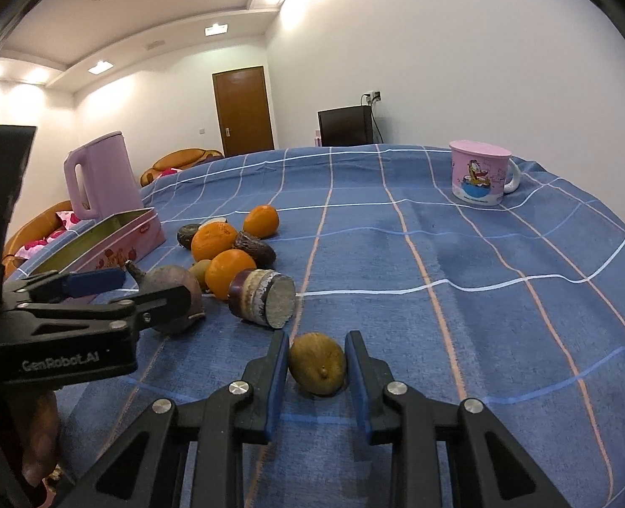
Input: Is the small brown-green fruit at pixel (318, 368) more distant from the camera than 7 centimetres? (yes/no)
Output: Yes
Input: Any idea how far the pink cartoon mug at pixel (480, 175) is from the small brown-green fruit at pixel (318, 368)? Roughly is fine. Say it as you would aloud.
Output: Thirty-four centimetres
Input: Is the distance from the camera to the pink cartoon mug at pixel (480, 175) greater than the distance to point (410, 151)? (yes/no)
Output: No
